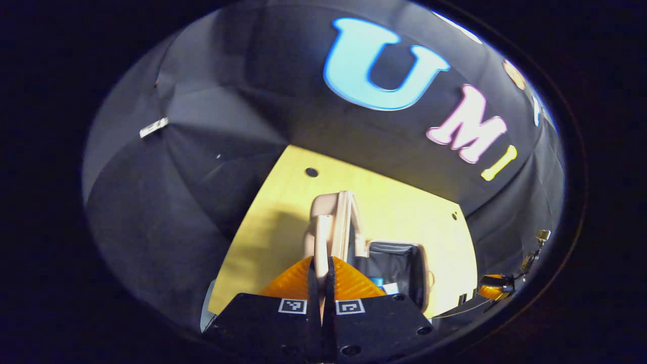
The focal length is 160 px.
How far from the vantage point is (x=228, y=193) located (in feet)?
1.787

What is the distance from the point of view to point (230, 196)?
1.839 ft

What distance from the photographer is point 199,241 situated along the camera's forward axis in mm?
442

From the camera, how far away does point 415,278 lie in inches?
12.66

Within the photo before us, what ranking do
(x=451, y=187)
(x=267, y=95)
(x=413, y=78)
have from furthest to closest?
(x=451, y=187)
(x=267, y=95)
(x=413, y=78)

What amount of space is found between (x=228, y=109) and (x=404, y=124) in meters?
0.571

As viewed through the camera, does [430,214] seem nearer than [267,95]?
No

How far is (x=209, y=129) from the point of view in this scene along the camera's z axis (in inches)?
15.92

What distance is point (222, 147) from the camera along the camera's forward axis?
47.7 centimetres

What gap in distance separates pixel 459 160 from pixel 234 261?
83.5 centimetres

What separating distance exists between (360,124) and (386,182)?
325 millimetres

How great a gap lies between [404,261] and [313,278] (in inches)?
16.77

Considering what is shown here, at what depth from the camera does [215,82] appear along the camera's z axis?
33.0 cm

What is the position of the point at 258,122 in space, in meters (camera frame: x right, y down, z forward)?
(-0.232, -0.255, 0.503)

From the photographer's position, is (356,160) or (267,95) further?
(356,160)

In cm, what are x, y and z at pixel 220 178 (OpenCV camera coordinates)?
(-37.5, -3.1, 50.4)

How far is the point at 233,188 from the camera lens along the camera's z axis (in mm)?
564

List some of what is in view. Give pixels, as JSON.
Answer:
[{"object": "lid", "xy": [344, 218]}, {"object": "pink handle", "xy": [322, 235]}]
